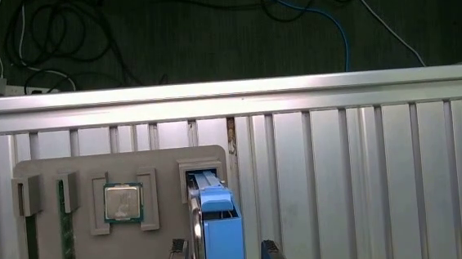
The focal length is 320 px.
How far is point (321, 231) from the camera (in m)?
0.339
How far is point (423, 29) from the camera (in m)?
1.234
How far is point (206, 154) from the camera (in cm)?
32.6
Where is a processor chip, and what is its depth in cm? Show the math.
Pixel: (123, 198)
Edges: (122, 184), (124, 222)
Span in pixels = √((124 − 122)² + (222 − 184)²) = 38 px
Real span ≈ 3.6 cm
Distance from the camera = focal length × real span / span in pixels = 320 × 3.6 / 38 = 30.3 cm
